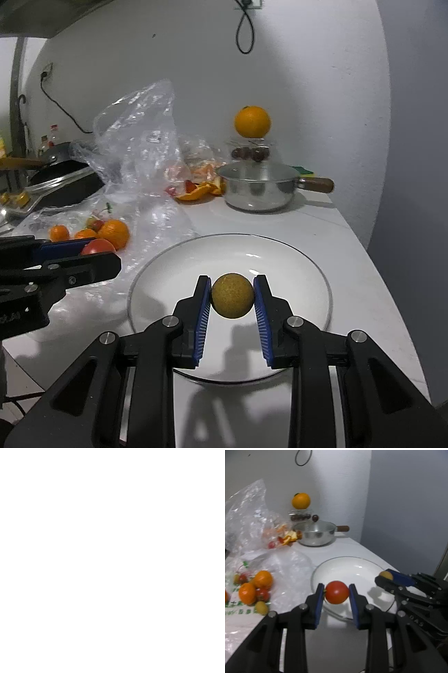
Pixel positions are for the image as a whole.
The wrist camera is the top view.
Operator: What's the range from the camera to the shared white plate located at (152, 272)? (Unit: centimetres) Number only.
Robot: 20.3
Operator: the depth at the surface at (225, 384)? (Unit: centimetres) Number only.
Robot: 9.9
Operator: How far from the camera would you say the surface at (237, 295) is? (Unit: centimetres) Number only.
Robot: 10.3
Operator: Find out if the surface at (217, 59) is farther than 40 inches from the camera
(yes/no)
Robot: no
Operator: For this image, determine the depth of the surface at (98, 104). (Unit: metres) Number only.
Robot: 0.640
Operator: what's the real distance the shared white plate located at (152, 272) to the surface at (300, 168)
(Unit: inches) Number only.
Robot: 22.2
